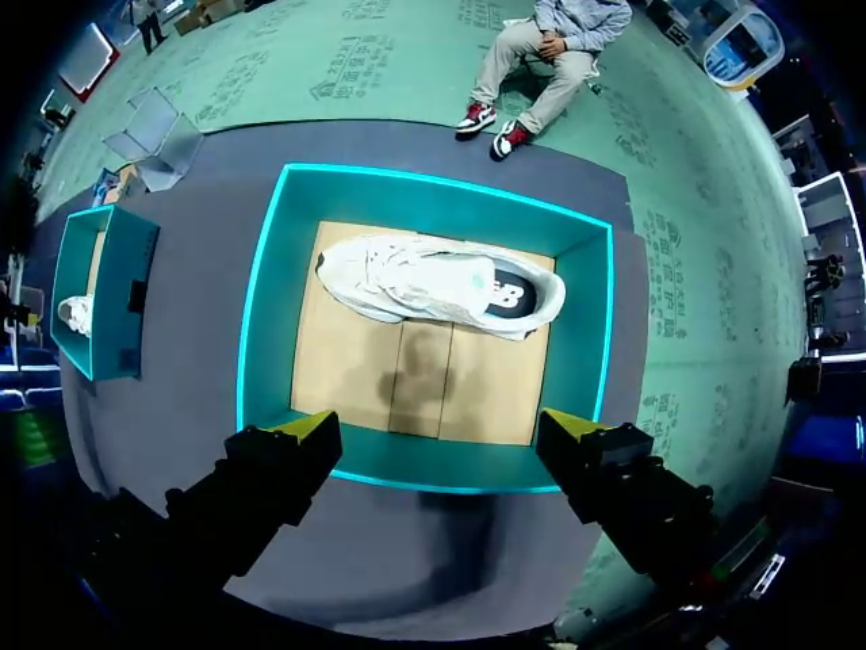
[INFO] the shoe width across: 8.9 cm.
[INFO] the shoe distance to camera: 29.6 cm.
